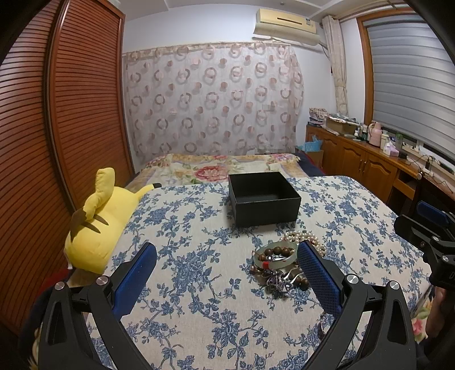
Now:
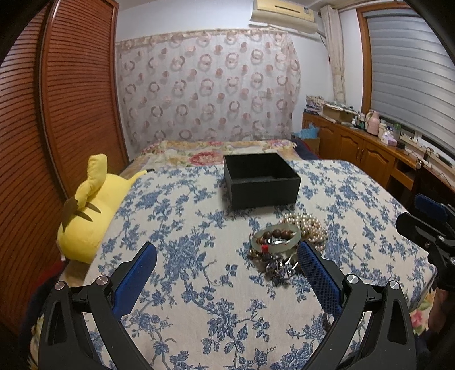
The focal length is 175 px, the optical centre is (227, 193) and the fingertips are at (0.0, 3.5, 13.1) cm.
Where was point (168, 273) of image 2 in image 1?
[177, 286]
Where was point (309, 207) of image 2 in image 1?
[309, 224]
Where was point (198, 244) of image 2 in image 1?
[204, 260]
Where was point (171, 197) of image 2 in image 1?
[178, 214]
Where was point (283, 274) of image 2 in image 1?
[282, 288]
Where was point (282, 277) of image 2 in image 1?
[281, 290]
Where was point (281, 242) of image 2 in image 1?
[281, 259]
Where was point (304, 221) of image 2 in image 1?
[303, 238]
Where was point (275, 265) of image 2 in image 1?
[274, 280]
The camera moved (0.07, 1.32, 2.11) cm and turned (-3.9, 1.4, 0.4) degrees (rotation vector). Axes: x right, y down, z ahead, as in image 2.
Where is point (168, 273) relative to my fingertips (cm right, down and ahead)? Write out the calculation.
Match in image 1: (177, 286)
Lens distortion: too large to triangulate
Depth by eye ≈ 20.6 cm
Right of the camera ≈ -7.8 cm
Down from the camera ≈ 10.6 cm
Offset = (right, down, depth) - fingertips = (-7.8, 10.6, 20.6) - (0.0, 3.5, 13.1) = (-7.8, 7.1, 7.5) cm
If I closed now, would that point be between the fingertips? no
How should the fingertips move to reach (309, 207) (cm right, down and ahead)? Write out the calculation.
Match in image 1: (309, 224)
Lens distortion: small
Corrected for the turn = (309, 224) rotated by (3.9, -1.4, -0.4) degrees = (303, 211)
Disparity in x = 303 - 309 = -6 px, too small to triangulate
Depth by eye ≈ 31.2 cm
Right of the camera ≈ 15.9 cm
Down from the camera ≈ 2.7 cm
Offset = (right, down, depth) - fingertips = (15.9, 2.7, 31.2) - (0.0, 3.5, 13.1) = (15.9, -0.8, 18.1) cm
If I closed now, would that point be between the fingertips? no
